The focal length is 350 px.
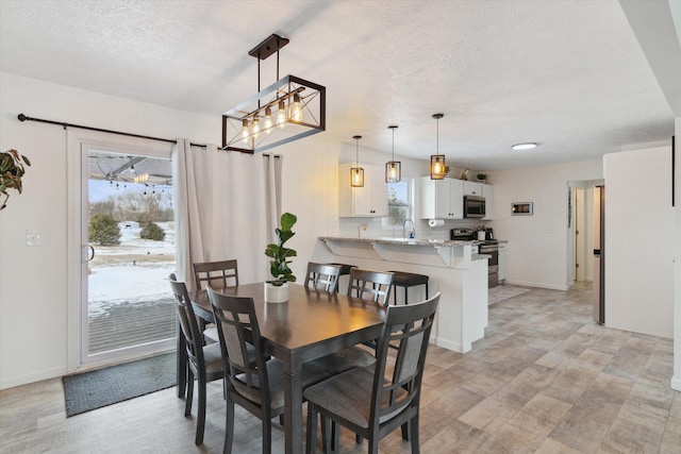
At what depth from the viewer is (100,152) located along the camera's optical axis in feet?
10.7

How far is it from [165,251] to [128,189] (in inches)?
28.3

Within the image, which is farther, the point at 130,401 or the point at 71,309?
the point at 71,309

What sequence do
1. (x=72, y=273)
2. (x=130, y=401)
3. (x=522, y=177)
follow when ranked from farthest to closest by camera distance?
1. (x=522, y=177)
2. (x=72, y=273)
3. (x=130, y=401)

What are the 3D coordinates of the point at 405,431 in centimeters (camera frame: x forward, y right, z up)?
(213, 40, -124)

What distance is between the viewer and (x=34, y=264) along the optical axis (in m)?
2.92

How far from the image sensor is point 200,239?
140 inches

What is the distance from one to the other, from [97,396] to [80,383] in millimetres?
358

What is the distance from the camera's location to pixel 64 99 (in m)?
3.02

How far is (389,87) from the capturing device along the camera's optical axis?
9.99 feet

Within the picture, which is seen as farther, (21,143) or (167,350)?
(167,350)

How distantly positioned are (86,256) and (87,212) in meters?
0.41

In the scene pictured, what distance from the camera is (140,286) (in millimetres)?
3592

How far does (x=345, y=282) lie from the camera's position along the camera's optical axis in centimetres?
469

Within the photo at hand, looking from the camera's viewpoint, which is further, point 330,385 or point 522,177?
point 522,177

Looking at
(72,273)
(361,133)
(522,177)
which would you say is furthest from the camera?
(522,177)

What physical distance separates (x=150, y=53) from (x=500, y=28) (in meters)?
2.31

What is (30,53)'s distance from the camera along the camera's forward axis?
96.5 inches

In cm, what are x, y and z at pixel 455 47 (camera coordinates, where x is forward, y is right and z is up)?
(234, 77, 120)

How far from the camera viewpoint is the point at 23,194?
9.39ft

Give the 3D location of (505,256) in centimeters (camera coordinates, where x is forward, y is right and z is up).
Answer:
(737, 348, -63)

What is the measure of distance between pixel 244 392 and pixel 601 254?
15.5 ft

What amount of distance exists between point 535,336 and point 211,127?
4.34 meters
